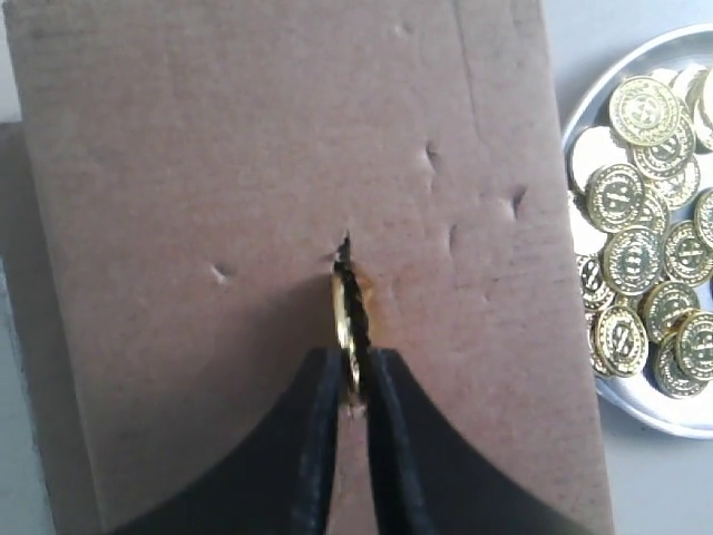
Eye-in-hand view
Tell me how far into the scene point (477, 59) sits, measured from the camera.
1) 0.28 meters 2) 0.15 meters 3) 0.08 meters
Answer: 2
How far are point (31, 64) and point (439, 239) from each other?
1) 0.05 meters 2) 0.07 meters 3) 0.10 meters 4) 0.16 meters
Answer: 3
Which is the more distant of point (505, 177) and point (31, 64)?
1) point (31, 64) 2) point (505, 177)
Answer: 2
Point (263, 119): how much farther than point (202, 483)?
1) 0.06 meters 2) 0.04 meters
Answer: 1
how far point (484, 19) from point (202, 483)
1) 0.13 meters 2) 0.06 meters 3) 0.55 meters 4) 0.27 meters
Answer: 1
